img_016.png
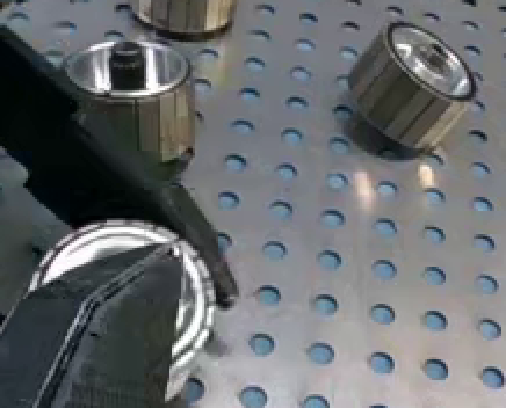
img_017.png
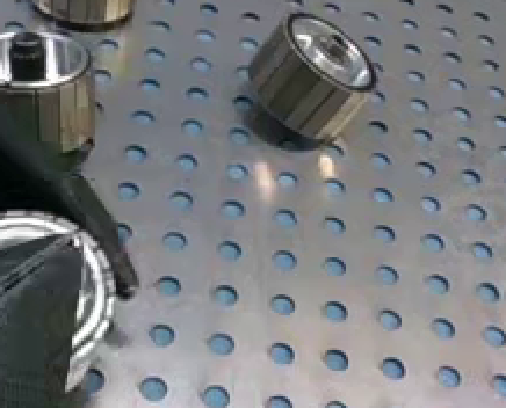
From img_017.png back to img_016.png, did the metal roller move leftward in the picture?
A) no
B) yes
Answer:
A
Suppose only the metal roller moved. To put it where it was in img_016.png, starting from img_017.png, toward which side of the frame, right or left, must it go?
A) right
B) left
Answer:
A
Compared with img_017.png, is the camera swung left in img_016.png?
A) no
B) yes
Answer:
B
